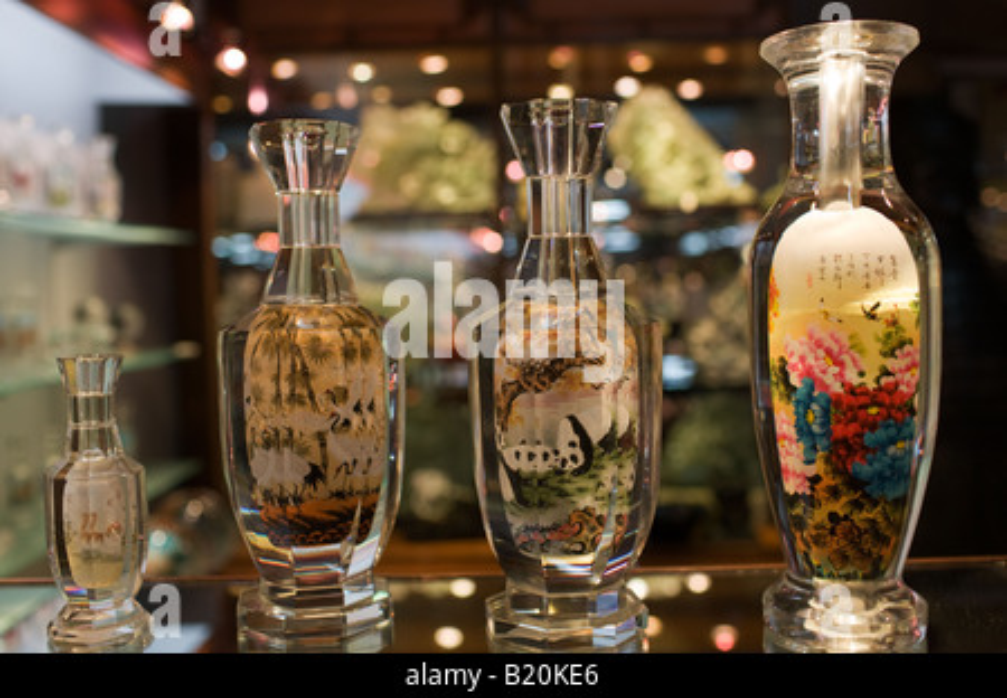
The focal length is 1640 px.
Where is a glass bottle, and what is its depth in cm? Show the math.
Position in the image: (842, 347)
Opposite edges: (842, 25), (846, 647)
Size in pixels = √((846 − 842)² + (647 − 25)²) = 622 px
Real size ≈ 21.9 cm
Depth = focal length × real size ÷ size in pixels = 1640 × 21.9 ÷ 622 = 57.7 cm
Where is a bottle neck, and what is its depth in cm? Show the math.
Position in the image: (842, 130)
Opposite edges: (842, 57), (842, 202)
Size in pixels = 202 − 57 = 145 px
Real size ≈ 5.2 cm
Depth = focal length × real size ÷ size in pixels = 1640 × 5.2 ÷ 145 = 58.8 cm
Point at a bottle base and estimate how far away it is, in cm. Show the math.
Position in the image: (842, 618)
Opposite edges: (764, 614), (925, 620)
Size in pixels = √((925 − 764)² + (620 − 614)²) = 161 px
Real size ≈ 5.7 cm
Depth = focal length × real size ÷ size in pixels = 1640 × 5.7 ÷ 161 = 58.1 cm
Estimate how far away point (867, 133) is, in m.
0.589
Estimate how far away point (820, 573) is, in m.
0.588
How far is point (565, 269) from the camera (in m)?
0.591
